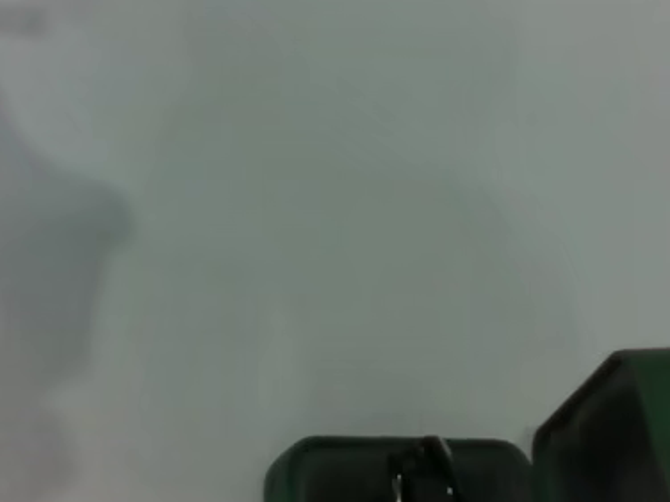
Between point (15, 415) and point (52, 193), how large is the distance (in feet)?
0.174

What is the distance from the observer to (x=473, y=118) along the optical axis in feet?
1.013

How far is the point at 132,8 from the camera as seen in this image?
0.275m

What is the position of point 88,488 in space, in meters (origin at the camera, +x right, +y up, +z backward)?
(-0.050, -0.048, -0.219)

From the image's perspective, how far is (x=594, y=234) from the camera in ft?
1.010

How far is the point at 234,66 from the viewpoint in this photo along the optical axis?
0.280 metres

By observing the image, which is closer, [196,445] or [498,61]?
[196,445]

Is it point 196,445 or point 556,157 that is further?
point 556,157

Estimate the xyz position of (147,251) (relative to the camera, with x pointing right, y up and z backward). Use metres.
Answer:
(-0.043, 0.000, -0.247)

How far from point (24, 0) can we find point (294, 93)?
7.0 cm

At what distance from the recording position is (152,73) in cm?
26.8

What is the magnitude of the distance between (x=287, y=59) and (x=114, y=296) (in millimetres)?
86

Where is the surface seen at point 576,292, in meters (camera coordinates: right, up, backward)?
(0.066, -0.011, -0.295)

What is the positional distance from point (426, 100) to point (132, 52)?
84 mm

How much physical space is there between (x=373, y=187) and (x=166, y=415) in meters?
0.086

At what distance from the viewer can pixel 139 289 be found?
0.795 feet

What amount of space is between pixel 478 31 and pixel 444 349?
10.9 centimetres

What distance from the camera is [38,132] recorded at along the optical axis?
249 millimetres

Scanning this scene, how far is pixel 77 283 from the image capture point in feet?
0.776

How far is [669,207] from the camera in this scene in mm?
328
